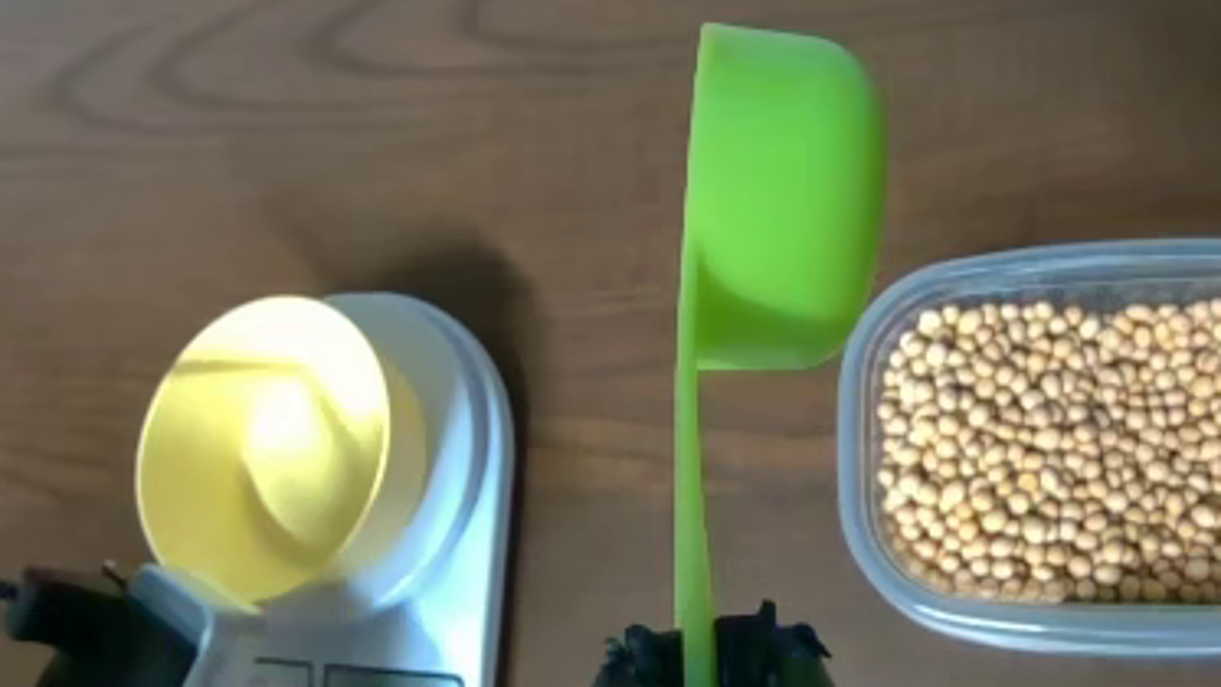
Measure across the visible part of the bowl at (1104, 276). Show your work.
Physical span ≈ 12.1 cm
Edge pixels: (1137, 243), (1137, 655)
Apparent span = 655 - 243 = 412 px
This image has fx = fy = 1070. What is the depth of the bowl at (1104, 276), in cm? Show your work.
Depth = focal length · physical span / apparent span = 1070 · 12.1 / 412 = 31.4 cm
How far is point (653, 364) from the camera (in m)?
0.450
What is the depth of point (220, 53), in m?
0.598
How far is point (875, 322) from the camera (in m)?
0.344
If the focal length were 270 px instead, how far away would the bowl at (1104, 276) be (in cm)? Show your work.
Depth = focal length · physical span / apparent span = 270 · 12.1 / 412 = 7.9 cm
